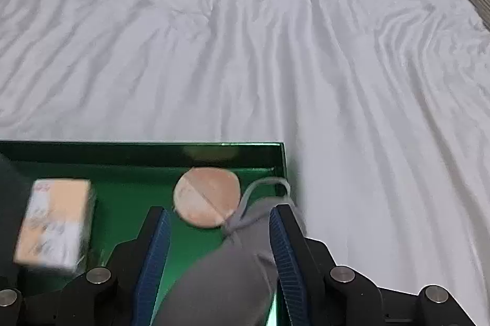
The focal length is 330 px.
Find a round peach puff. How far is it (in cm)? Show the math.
Location: (206, 198)
Edge pixels: (173, 198), (240, 198)
Size in pixels = 240 - 173 = 67 px
Actual size ≈ 5.9 cm
Depth = focal length * actual size / size in pixels = 330 * 5.9 / 67 = 29.1 cm
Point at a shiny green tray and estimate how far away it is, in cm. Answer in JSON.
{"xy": [120, 154], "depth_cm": 29.4}
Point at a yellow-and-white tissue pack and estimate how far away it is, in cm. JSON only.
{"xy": [57, 224], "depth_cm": 23.7}
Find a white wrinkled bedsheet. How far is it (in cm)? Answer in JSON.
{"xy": [188, 10], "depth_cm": 46.7}
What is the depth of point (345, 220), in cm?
25.1
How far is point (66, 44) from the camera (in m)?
0.418
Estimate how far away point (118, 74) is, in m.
0.377
